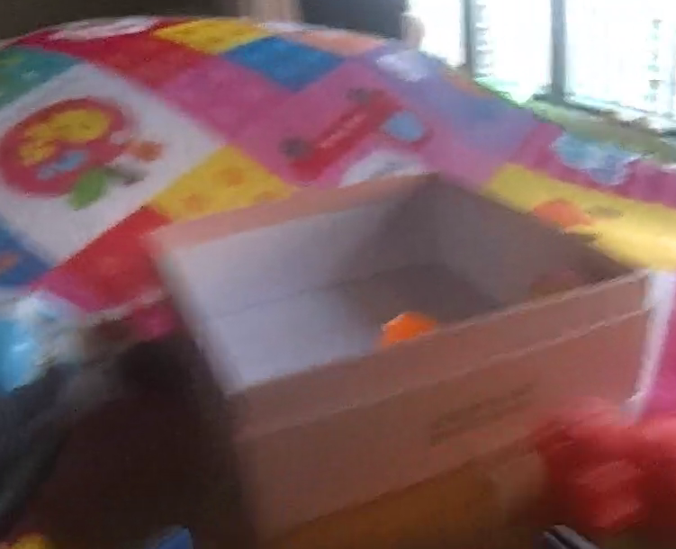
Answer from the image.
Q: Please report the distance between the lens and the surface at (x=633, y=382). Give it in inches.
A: Roughly 11.7 in
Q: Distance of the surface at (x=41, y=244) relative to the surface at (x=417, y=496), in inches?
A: Roughly 13.7 in
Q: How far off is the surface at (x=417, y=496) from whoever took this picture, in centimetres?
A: Roughly 25.9 cm
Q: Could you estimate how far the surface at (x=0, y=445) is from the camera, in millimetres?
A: Roughly 260 mm
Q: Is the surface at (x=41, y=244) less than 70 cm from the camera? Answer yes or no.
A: Yes
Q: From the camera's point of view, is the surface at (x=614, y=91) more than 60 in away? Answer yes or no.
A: Yes
